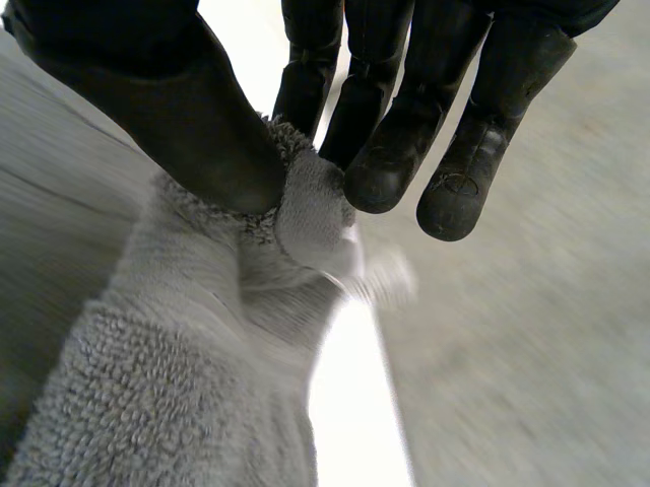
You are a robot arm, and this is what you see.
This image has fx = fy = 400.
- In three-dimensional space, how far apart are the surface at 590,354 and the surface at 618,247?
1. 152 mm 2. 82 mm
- 1. 152 mm
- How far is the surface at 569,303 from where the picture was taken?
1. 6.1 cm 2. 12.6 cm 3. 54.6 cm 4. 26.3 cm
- 3. 54.6 cm
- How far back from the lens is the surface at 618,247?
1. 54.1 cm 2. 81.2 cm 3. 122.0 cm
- 1. 54.1 cm
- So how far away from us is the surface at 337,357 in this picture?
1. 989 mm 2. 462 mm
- 2. 462 mm
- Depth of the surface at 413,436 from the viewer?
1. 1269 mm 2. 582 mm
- 2. 582 mm
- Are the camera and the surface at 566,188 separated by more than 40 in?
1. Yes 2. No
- 2. No
